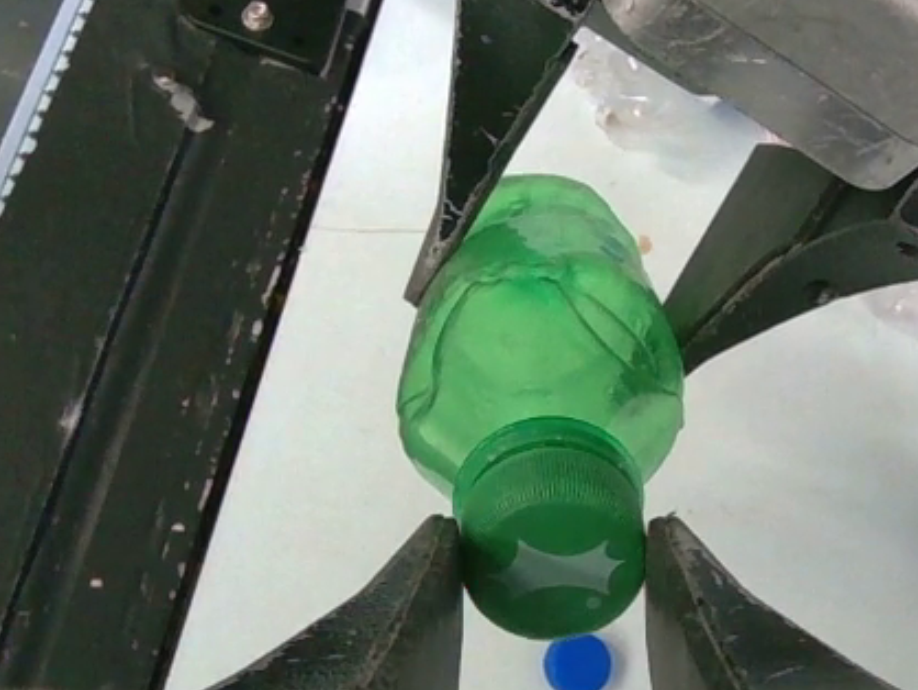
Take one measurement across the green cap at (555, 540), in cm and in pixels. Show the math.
Physical size ≈ 3.4 cm
Opposite edges: (536, 419), (570, 634)
Apparent size = √((570 - 536)² + (634 - 419)²) = 218 px
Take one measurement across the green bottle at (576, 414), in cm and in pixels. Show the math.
Physical size ≈ 5.7 cm
Opposite edges: (403, 372), (673, 439)
Apparent size = √((673 - 403)² + (439 - 372)²) = 278 px
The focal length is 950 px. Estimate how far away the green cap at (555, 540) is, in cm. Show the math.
Depth = focal length × physical size / apparent size = 950 × 3.4 / 218 = 14.8 cm
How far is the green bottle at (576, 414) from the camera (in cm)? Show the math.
Depth = focal length × physical size / apparent size = 950 × 5.7 / 278 = 19.5 cm
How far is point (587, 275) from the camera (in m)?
0.193
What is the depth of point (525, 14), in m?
0.150
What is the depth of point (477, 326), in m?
0.185
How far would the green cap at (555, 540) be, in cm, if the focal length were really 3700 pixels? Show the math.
Depth = focal length × physical size / apparent size = 3700 × 3.4 / 218 = 57.7 cm
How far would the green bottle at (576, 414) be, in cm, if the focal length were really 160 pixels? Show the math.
Depth = focal length × physical size / apparent size = 160 × 5.7 / 278 = 3.3 cm
